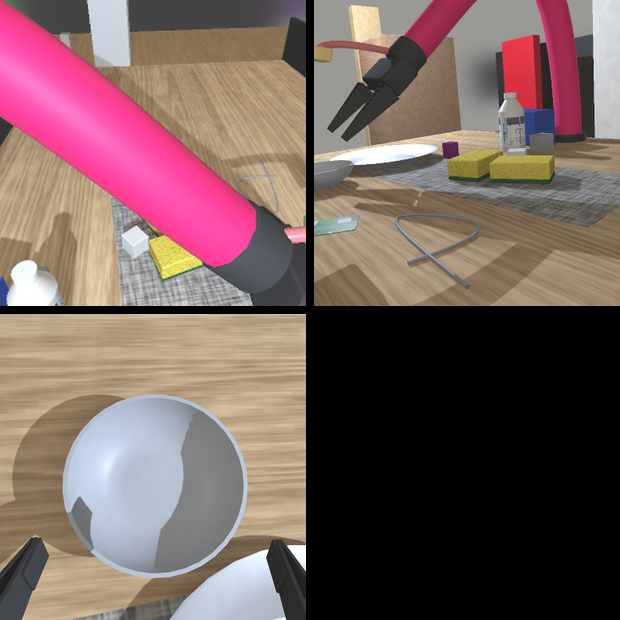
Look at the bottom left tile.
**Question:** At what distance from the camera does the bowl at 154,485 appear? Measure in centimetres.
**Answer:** About 22.6 cm from the camera.

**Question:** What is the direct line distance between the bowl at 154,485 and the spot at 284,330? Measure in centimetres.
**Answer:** The distance is about 19.6 cm.

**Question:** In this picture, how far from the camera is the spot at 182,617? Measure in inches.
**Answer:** It's about 7.6 in away.

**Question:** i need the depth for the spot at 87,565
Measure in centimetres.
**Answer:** That's 21.7 cm.

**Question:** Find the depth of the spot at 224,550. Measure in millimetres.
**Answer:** Close to 221 mm.

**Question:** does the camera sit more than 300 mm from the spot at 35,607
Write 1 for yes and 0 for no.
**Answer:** 0

